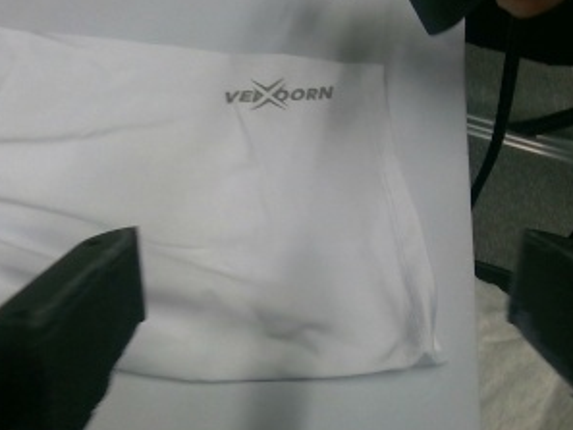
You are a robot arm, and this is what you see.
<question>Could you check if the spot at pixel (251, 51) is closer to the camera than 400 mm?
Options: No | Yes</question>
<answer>Yes</answer>
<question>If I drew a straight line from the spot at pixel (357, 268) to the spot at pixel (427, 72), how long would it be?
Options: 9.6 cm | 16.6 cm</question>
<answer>16.6 cm</answer>
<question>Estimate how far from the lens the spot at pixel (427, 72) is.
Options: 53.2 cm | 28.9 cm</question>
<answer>28.9 cm</answer>
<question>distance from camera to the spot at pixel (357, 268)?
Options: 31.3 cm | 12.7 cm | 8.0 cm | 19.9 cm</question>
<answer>19.9 cm</answer>
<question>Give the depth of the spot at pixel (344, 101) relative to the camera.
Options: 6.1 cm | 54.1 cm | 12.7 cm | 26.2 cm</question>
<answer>26.2 cm</answer>
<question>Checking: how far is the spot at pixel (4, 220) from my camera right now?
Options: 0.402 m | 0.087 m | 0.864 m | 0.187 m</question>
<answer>0.187 m</answer>
